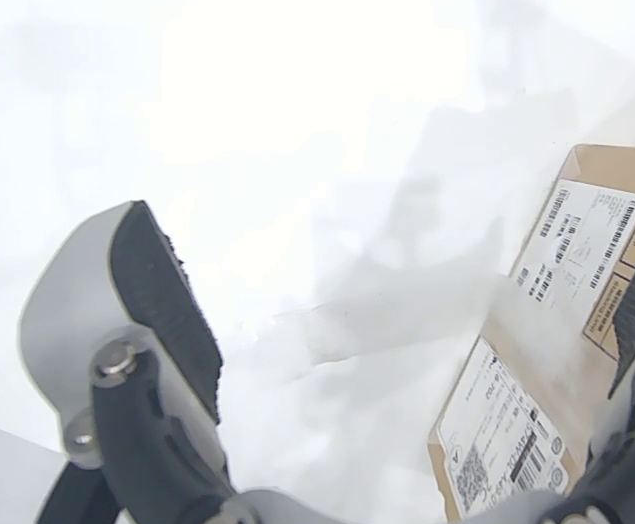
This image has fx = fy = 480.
Is point (447, 113) nearer to the point the photo was taken from than point (138, 376)? No
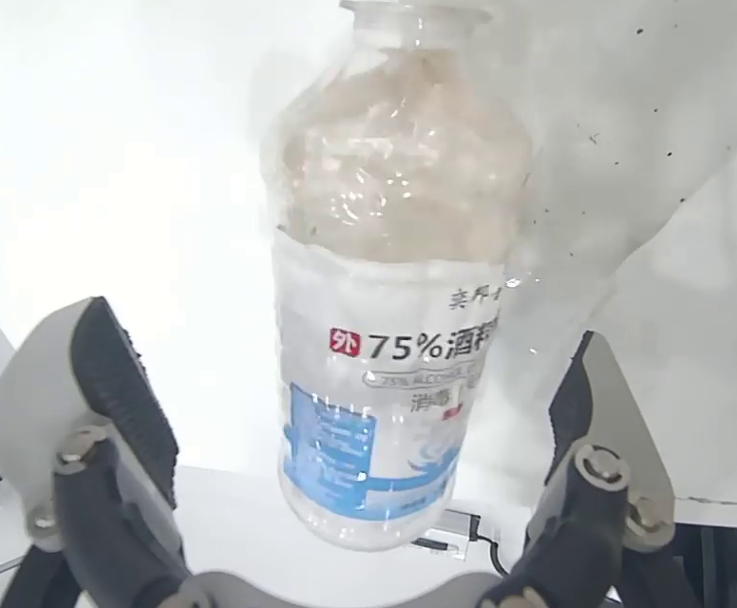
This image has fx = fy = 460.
Is point (233, 545) nearer to the point the photo was taken from than point (717, 123)? No
